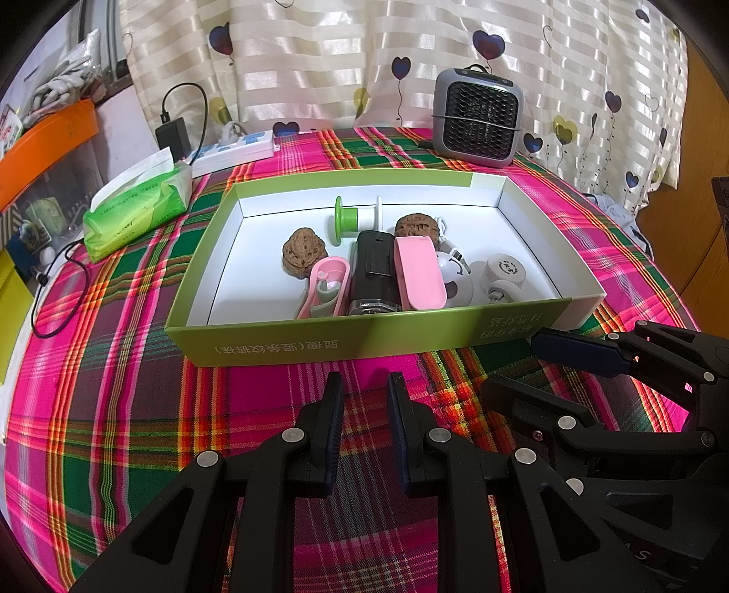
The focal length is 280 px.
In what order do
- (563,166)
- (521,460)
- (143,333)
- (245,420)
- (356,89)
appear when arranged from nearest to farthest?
(521,460) → (245,420) → (143,333) → (356,89) → (563,166)

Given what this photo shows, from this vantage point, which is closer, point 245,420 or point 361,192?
point 245,420

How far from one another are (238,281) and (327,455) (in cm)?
13.6

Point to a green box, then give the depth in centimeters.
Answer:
(364, 340), 12.2 centimeters

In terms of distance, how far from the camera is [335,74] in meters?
0.33

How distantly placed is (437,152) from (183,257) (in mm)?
328

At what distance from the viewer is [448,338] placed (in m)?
0.13

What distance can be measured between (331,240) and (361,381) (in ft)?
0.36

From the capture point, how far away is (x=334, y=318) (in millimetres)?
109

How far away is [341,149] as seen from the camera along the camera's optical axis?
1.124 ft

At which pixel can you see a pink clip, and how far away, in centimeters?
(325, 287), 14.5 centimeters

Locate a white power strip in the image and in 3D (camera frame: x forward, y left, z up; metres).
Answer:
[232,152], at (0.307, 0.179, 0.213)

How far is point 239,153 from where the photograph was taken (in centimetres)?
31.2

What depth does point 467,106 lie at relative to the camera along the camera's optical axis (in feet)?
0.85

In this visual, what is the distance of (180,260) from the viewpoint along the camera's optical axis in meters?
0.19

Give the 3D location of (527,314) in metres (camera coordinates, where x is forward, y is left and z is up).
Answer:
(0.123, -0.081, -0.003)

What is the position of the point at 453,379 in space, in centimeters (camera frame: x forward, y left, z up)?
(13.0, -4.4, -3.4)

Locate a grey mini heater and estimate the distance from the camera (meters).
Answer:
(479, 117), 0.269 meters

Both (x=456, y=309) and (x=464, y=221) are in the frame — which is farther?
(x=464, y=221)

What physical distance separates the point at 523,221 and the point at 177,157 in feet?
1.45

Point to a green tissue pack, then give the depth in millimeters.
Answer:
(136, 210), 200 millimeters

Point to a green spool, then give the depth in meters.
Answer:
[347,220], 0.175 meters

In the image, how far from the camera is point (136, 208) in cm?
20.0
